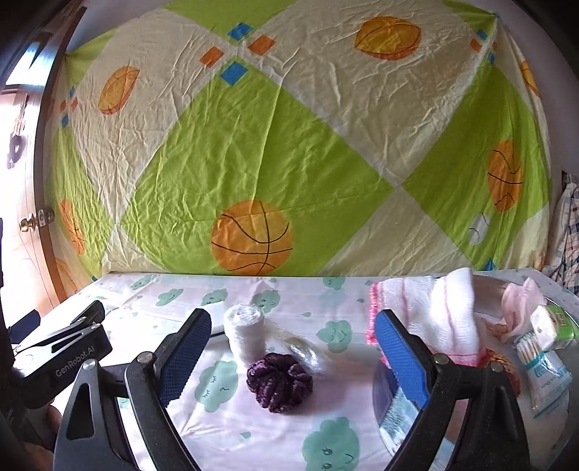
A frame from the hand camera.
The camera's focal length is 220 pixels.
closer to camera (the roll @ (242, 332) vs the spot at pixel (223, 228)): roll @ (242, 332)
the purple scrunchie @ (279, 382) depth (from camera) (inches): 6.5
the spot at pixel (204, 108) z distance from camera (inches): 11.7
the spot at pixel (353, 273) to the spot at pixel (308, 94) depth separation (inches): 5.1
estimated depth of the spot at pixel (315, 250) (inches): 15.4
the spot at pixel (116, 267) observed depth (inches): 17.4
